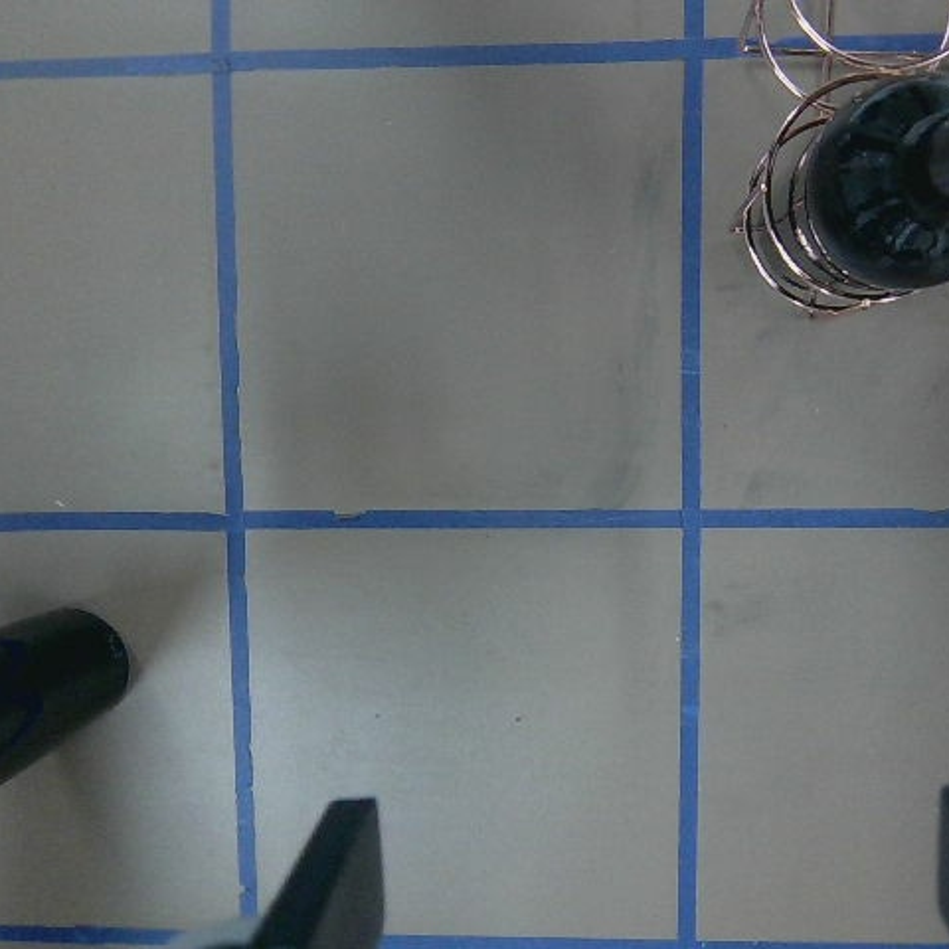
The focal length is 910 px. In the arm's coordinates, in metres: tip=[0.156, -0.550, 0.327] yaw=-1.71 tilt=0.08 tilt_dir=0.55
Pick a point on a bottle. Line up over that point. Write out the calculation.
Bottle: pixel (922, 167)
Where the gripper would land: (643, 565)
Offset right in the image ~ 0.083 m
Offset up in the image ~ 0.144 m
Image right, in the arm's axes = (cos(yaw), sin(yaw)) = (cos(-1.71), sin(-1.71)) = (-0.139, -0.990)
Image up, in the arm's axes = (-sin(yaw), cos(yaw)) = (0.990, -0.139)
Move = offset right * image right + offset up * image up = 0.083 * (-0.139, -0.990) + 0.144 * (0.990, -0.139) = (0.131, -0.102) m
Goal = tip + move = (0.156, -0.550) + (0.131, -0.102) = (0.287, -0.652) m
Length of the move = sqrt(0.131**2 + (-0.102)**2) = 0.166 m
Already lined up (within 0.02 m)? 0.166 >= 0.02, so no
